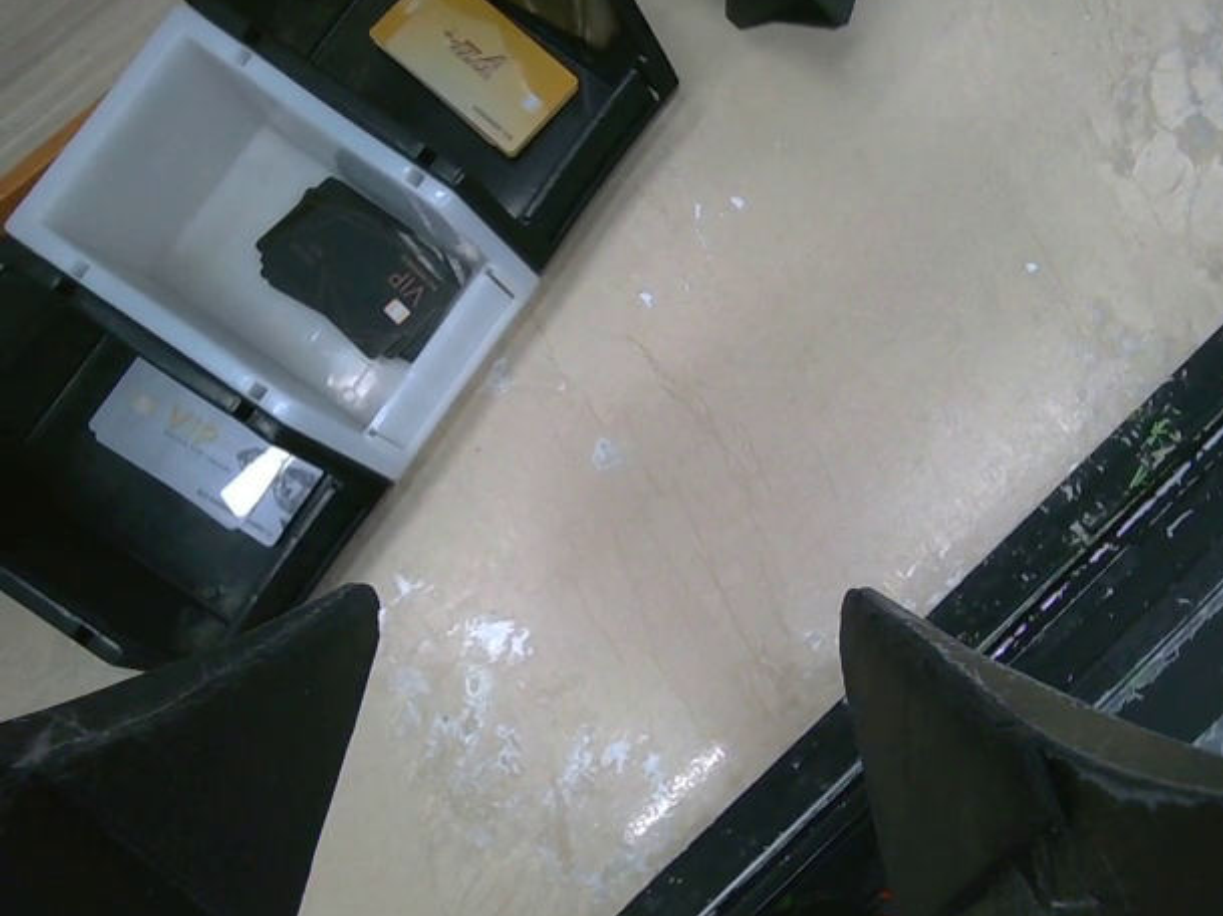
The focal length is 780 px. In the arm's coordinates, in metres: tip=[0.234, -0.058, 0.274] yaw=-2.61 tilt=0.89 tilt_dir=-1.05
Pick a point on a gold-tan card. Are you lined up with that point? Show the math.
Gold-tan card: pixel (472, 67)
Going straight down, the gripper lands at: (622, 554)
Error right in the image ≈ -0.078 m
Error up in the image ≈ 0.250 m
Image right, in the arm's axes = (cos(yaw), sin(yaw)) = (cos(-2.61), sin(-2.61)) = (-0.862, -0.507)
Image up, in the arm's axes = (-sin(yaw), cos(yaw)) = (0.507, -0.862)
Move = error right × image right + error up × image up = -0.078 × (-0.862, -0.507) + 0.250 × (0.507, -0.862) = (0.194, -0.176) m
New position = tip + move = (0.234, -0.058) + (0.194, -0.176) = (0.428, -0.234) m
Length of the move = √(0.194² + (-0.176)²) = 0.262 m
Lined up (within 0.02 m)? 0.262 ≥ 0.02, so no
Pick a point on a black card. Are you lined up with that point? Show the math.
Black card: pixel (362, 282)
Going straight down, the gripper lands at: (622, 554)
Error right in the image ≈ -0.133 m
Error up in the image ≈ 0.139 m
Image right, in the arm's axes = (cos(yaw), sin(yaw)) = (cos(-2.61), sin(-2.61)) = (-0.862, -0.507)
Image up, in the arm's axes = (-sin(yaw), cos(yaw)) = (0.507, -0.862)
Move = error right × image right + error up × image up = -0.133 × (-0.862, -0.507) + 0.139 × (0.507, -0.862) = (0.185, -0.052) m
New position = tip + move = (0.234, -0.058) + (0.185, -0.052) = (0.419, -0.110) m
Length of the move = √(0.185² + (-0.052)²) = 0.192 m
Lined up (within 0.02 m)? 0.192 ≥ 0.02, so no
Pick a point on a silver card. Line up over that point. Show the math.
Silver card: pixel (213, 448)
Going straight down, the gripper lands at: (622, 554)
Error right in the image ≈ -0.207 m
Error up in the image ≈ 0.053 m
Image right, in the arm's axes = (cos(yaw), sin(yaw)) = (cos(-2.61), sin(-2.61)) = (-0.862, -0.507)
Image up, in the arm's axes = (-sin(yaw), cos(yaw)) = (0.507, -0.862)
Move = error right × image right + error up × image up = -0.207 × (-0.862, -0.507) + 0.053 × (0.507, -0.862) = (0.205, 0.059) m
New position = tip + move = (0.234, -0.058) + (0.205, 0.059) = (0.439, 0.001) m
Length of the move = √(0.205² + 0.059²) = 0.213 m
Lined up to begin with (within 0.02 m)? 0.213 ≥ 0.02, so no
